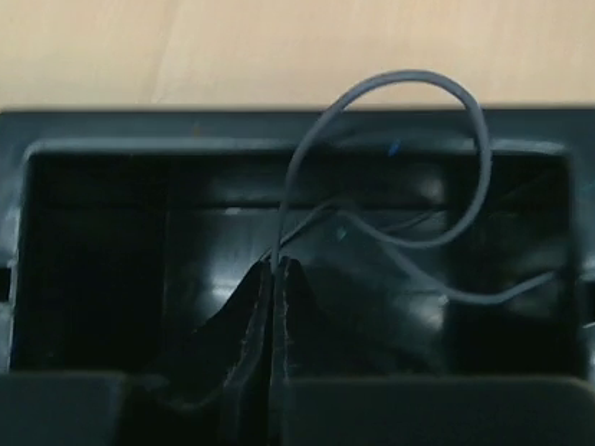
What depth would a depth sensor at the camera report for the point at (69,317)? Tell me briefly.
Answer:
Approximately 12.9 cm.
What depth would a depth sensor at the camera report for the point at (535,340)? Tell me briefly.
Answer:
Approximately 12.4 cm.
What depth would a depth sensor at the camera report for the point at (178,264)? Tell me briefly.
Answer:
Approximately 17.9 cm.
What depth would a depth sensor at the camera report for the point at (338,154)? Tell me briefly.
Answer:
Approximately 11.7 cm.
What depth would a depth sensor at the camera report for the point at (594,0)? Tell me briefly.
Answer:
Approximately 18.2 cm.
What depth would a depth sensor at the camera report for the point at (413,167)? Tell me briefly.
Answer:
Approximately 12.4 cm.
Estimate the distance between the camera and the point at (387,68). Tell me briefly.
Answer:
Looks like 18.8 cm.
